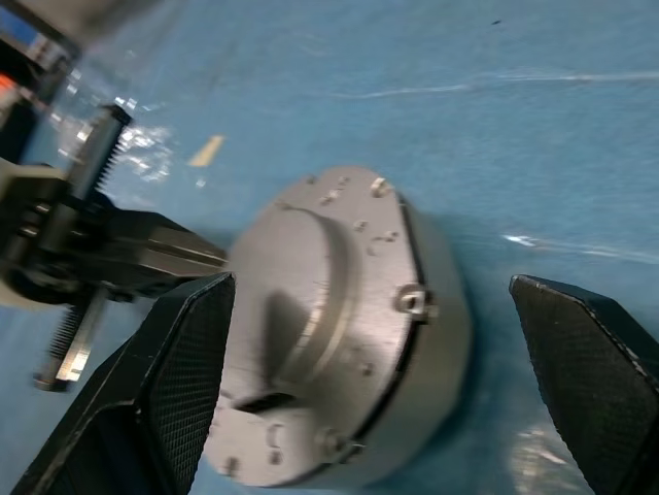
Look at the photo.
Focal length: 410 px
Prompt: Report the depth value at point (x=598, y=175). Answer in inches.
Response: approx. 4.8 inches

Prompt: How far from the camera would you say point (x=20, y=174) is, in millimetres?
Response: approx. 150 millimetres

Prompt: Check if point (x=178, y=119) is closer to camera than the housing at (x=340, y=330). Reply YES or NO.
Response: NO

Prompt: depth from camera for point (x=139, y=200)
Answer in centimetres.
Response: approx. 33.7 centimetres

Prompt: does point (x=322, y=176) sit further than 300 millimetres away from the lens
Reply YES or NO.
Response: NO

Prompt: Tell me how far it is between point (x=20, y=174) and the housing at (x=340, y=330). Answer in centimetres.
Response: approx. 13.7 centimetres

